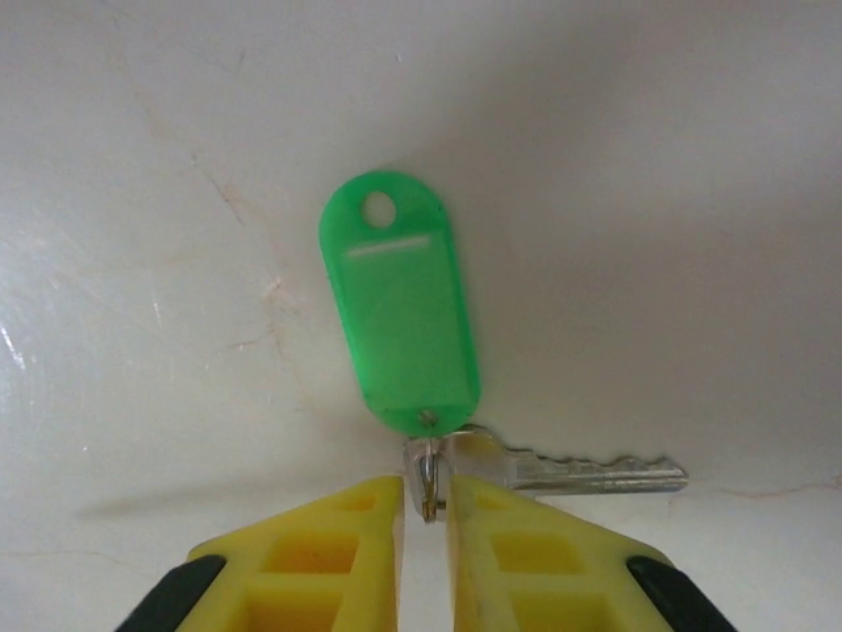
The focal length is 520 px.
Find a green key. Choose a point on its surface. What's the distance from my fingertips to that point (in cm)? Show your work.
Where the fingertips would meet: at (425, 501), depth ≈ 9.4 cm
Green key: at (392, 270), depth ≈ 8.7 cm
Ahead = object depth − fingertip depth = 8.7 − 9.4 = -0.7 cm
Right of the fingertips ≈ -0.6 cm
Down from the fingertips ≈ -4.1 cm
Straight-line distance = √(ahead² + right² + down²) = √((-0.7)² + (-0.6)² + (-4.1)²) = 4.2 cm
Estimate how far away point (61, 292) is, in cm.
10.1
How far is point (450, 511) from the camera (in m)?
0.08
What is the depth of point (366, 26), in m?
0.07
